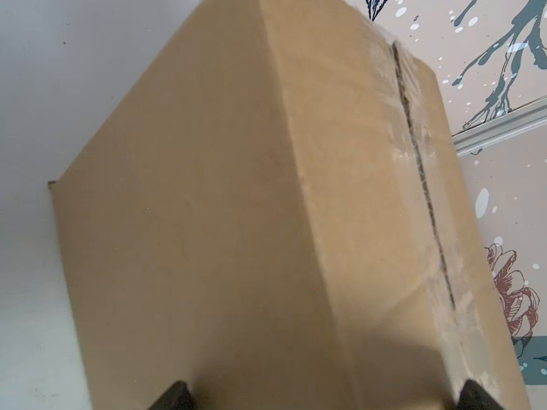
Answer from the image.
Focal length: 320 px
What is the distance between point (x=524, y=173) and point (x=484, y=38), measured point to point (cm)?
31.9 cm
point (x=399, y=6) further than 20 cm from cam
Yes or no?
Yes
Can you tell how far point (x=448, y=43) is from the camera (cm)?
47.7 cm
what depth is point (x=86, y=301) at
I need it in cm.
16.1 cm
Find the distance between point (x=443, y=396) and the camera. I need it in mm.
81 mm
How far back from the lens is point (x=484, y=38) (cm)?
46.9 cm
